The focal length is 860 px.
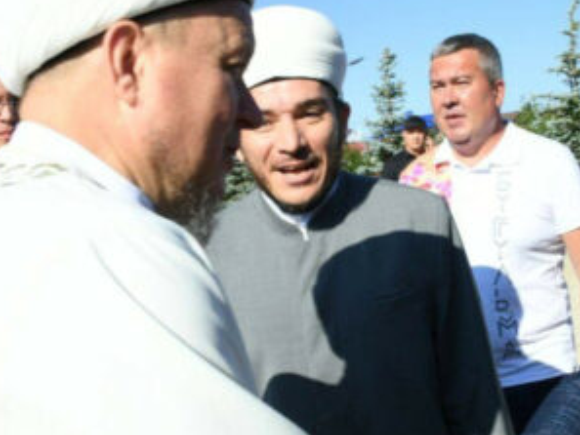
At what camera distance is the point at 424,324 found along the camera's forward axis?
9.08ft

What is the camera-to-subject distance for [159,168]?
58.6 inches

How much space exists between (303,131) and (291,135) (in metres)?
0.05

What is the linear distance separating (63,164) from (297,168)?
152cm

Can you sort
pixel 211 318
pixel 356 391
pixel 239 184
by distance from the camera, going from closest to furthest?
1. pixel 211 318
2. pixel 356 391
3. pixel 239 184

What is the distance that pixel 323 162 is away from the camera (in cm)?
288

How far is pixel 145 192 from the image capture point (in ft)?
4.91

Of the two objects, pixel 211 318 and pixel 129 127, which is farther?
pixel 129 127

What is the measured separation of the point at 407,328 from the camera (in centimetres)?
273

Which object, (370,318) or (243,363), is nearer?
(243,363)

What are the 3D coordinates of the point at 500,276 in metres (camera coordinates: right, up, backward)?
(1.00, -0.28, -4.01)

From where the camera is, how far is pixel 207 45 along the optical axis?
4.99 ft

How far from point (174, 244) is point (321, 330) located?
1.56 metres

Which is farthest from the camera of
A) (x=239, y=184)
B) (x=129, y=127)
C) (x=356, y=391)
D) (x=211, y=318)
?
(x=239, y=184)

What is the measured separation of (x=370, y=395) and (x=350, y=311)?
0.88 feet

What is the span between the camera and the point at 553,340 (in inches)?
154

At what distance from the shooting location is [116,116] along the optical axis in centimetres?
146

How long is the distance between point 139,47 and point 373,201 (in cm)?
154

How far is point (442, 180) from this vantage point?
455 cm

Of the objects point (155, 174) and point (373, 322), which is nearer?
point (155, 174)

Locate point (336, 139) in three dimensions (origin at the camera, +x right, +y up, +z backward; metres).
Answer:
(0.16, 0.26, -2.94)

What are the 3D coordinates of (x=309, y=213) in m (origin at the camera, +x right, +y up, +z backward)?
(0.07, 0.01, -2.92)

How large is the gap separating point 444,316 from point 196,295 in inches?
68.6
